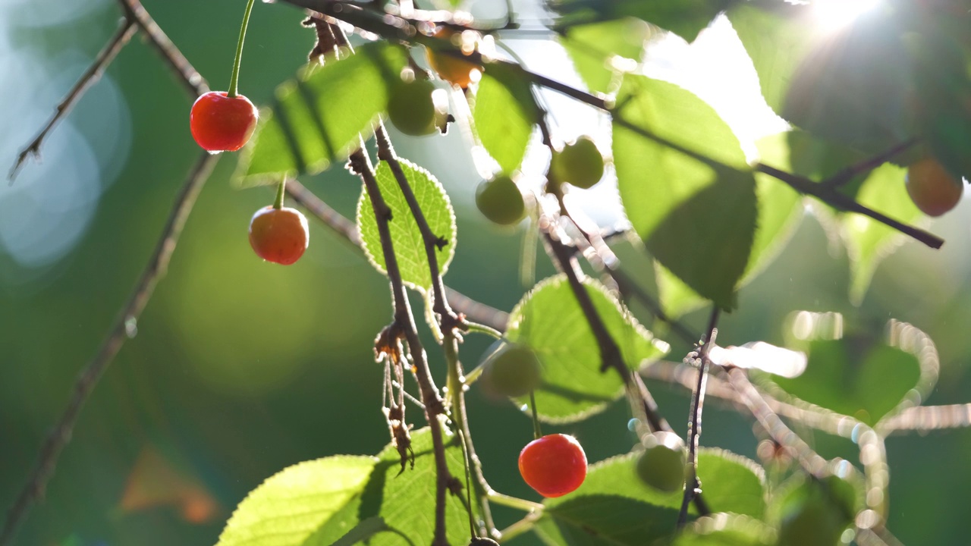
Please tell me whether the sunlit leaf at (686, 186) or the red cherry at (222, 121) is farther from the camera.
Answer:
the red cherry
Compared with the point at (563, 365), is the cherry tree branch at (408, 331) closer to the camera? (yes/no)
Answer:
yes
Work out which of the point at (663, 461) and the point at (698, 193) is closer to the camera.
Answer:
the point at (698, 193)
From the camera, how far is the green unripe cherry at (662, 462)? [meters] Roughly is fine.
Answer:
~0.18 m
